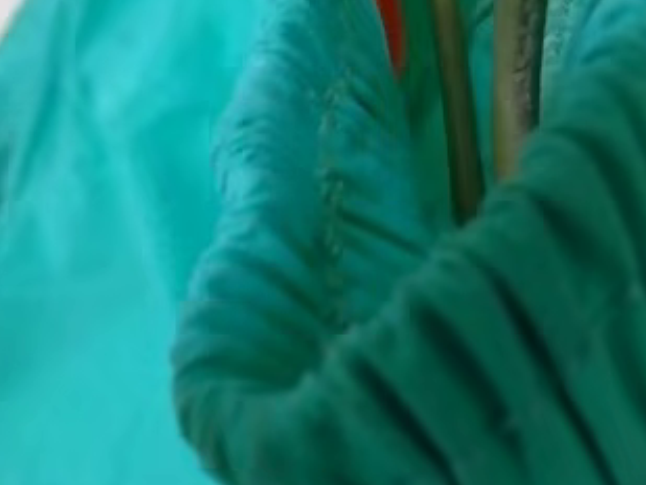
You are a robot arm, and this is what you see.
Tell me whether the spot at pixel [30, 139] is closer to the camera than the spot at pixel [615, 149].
no

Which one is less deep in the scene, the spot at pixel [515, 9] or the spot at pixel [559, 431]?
spot at pixel [559, 431]

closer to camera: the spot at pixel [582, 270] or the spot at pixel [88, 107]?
spot at pixel [582, 270]

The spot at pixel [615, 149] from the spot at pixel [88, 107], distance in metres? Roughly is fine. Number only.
0.23

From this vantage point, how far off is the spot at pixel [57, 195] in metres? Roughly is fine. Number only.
0.26

